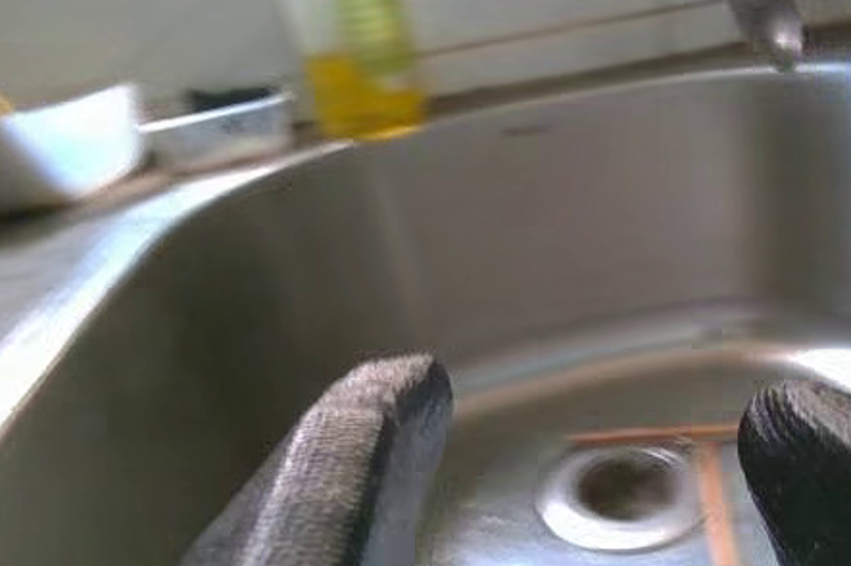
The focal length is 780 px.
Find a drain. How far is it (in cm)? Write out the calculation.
Pixel: (625, 499)
Opposite edges: (538, 499), (696, 499)
Span in the image = 696 - 538 = 158 px
Actual span ≈ 9.2 cm
Distance = focal length × actual span / span in the image = 780 × 9.2 / 158 = 45.4 cm
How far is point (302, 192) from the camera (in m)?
0.457
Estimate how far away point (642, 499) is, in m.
0.450
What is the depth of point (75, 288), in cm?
31.5
